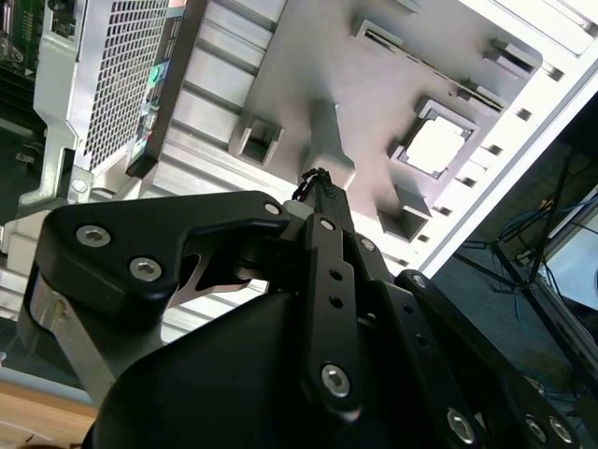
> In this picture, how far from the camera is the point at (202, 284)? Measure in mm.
113mm
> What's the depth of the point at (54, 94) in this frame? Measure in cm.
18.0cm
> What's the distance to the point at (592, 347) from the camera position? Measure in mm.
1049mm
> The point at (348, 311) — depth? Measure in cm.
8.5cm
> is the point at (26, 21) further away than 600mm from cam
No
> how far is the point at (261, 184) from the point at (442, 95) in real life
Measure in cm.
19.5cm
